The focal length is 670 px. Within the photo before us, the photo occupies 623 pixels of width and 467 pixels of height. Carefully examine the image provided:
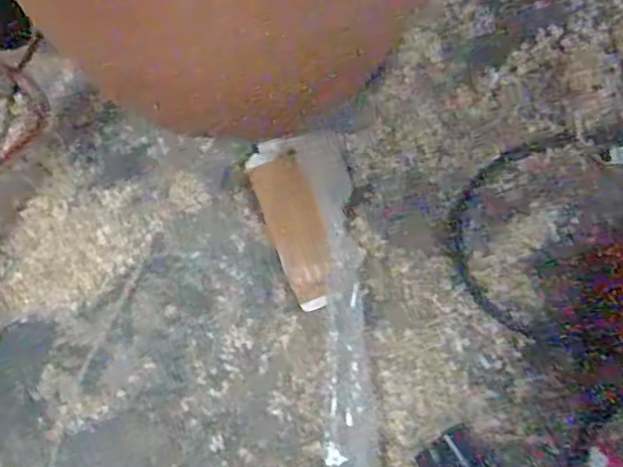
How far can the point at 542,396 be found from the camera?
44.9 centimetres

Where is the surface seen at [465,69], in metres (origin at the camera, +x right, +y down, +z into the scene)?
(0.120, -0.128, 0.520)

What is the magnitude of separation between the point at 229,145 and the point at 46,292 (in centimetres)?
17.2

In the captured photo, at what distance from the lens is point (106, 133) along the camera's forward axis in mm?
513

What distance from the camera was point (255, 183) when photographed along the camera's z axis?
0.495 m

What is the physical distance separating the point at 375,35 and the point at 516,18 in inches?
4.38

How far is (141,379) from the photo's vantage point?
17.93 inches

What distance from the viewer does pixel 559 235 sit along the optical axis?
0.483 m

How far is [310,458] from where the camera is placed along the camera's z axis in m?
0.436

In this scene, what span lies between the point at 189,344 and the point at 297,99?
0.198 meters

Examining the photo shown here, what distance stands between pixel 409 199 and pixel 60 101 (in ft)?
0.932

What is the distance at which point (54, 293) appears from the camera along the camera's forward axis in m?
0.474

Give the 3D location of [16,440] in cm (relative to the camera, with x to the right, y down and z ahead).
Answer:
(-19.8, 13.9, 44.3)

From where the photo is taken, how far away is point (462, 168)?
19.86 inches

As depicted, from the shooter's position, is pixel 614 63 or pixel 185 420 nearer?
pixel 185 420

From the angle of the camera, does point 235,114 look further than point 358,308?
Yes

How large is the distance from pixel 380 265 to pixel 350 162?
0.082 metres

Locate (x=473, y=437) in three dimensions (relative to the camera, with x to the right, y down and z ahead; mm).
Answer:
(105, 133, 438)

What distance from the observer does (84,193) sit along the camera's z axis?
1.640 feet

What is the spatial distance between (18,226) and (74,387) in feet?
0.423

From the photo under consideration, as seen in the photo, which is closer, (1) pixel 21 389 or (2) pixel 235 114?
(1) pixel 21 389
